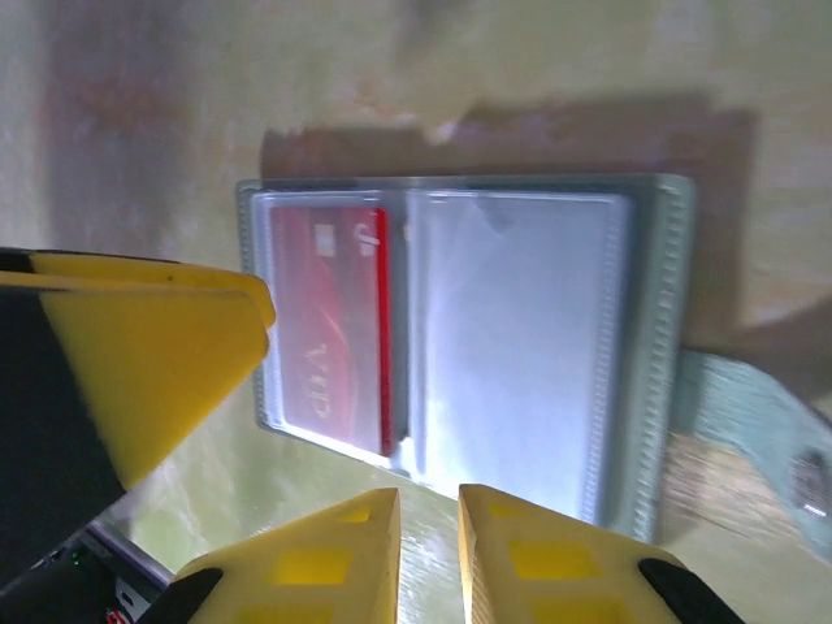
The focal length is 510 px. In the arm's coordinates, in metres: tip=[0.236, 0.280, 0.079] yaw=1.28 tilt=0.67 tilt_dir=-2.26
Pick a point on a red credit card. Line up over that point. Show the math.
Red credit card: pixel (330, 250)
Spot straight below the gripper: (551, 411)
Gap right in the image ≈ -0.076 m
Gap up in the image ≈ 0.043 m
Image right, in the arm's axes = (cos(yaw), sin(yaw)) = (cos(1.28), sin(1.28)) = (0.287, 0.958)
Image up, in the arm's axes = (-sin(yaw), cos(yaw)) = (-0.958, 0.287)
Move = gap right × image right + gap up × image up = -0.076 × (0.287, 0.958) + 0.043 × (-0.958, 0.287) = (-0.063, -0.060) m
New position = tip + move = (0.236, 0.280) + (-0.063, -0.060) = (0.173, 0.220) m
Length of the move = √((-0.063)² + (-0.060)²) = 0.087 m
Already lined up (within 0.02 m)? 0.087 ≥ 0.02, so no
